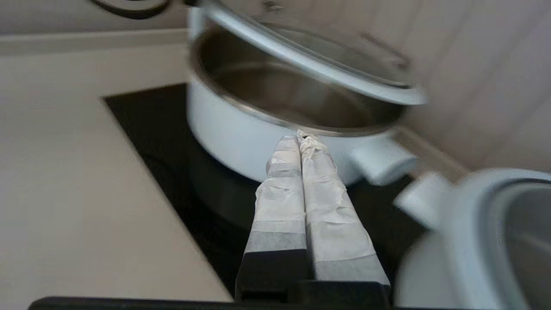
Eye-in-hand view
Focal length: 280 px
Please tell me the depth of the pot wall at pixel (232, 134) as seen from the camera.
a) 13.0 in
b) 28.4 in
a
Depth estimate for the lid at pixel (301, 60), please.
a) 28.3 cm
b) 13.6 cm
a
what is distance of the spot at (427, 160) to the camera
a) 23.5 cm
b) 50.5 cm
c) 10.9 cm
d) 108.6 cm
b
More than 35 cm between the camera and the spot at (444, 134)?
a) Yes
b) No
a
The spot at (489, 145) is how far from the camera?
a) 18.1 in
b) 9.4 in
a
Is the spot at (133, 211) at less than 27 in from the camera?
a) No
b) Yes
b
